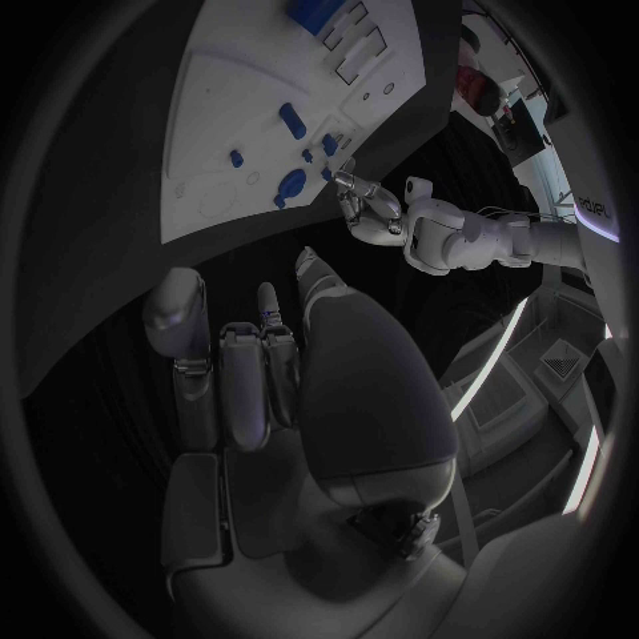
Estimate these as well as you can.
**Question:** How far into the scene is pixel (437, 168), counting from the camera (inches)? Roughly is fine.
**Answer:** 34

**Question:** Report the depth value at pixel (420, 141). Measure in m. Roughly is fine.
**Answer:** 0.46

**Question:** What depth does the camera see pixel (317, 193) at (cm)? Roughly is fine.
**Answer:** 44

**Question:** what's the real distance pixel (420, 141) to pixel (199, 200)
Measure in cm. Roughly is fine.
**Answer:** 72

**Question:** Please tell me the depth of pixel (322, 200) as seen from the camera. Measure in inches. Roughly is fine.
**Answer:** 20

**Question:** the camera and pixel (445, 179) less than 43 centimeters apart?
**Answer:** No.

